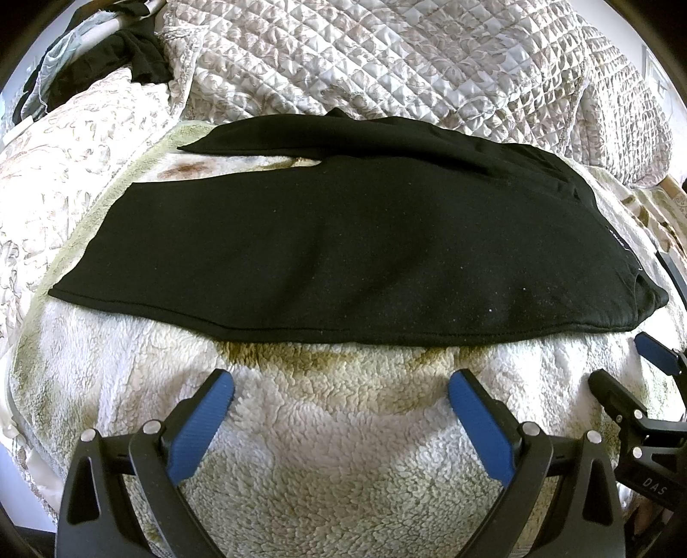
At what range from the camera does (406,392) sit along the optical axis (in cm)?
10.4

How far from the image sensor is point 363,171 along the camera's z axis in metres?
0.208

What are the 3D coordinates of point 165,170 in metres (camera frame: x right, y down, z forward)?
(-0.201, -0.144, 0.232)

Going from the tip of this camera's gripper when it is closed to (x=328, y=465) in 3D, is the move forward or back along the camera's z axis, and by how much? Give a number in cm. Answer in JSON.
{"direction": "back", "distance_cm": 4.6}

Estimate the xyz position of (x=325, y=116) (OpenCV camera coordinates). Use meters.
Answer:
(-0.015, -0.199, 0.247)

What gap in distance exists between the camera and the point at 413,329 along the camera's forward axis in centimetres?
11.6

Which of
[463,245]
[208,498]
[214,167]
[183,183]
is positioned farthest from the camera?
[214,167]

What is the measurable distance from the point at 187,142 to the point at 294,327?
35.4 cm

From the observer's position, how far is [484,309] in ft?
0.396

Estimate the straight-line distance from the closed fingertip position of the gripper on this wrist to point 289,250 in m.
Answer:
0.070

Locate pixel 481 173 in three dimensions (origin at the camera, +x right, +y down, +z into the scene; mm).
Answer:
(146, -125, 223)

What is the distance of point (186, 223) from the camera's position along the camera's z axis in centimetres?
16.4

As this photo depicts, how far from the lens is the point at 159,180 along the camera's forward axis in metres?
0.216

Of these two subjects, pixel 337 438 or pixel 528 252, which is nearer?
pixel 337 438

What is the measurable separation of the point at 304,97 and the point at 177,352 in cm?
41.6

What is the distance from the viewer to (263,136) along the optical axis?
257 millimetres

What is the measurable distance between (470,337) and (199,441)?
0.398 feet

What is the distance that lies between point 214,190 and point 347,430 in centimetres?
20.4

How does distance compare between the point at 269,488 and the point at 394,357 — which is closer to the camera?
the point at 269,488

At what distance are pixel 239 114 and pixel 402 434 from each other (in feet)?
1.592

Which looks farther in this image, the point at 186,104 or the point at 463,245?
the point at 186,104

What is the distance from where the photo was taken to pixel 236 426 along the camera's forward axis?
93 millimetres

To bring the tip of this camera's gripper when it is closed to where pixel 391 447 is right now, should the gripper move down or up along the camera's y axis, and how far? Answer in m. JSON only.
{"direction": "down", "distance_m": 0.025}

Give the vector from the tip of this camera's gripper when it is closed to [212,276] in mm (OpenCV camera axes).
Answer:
(-71, -45, 5)

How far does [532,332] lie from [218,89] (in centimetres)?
51.3

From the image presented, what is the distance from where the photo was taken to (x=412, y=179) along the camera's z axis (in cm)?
19.7

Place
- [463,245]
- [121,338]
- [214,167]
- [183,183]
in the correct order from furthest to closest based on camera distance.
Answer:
[214,167] > [183,183] > [463,245] > [121,338]
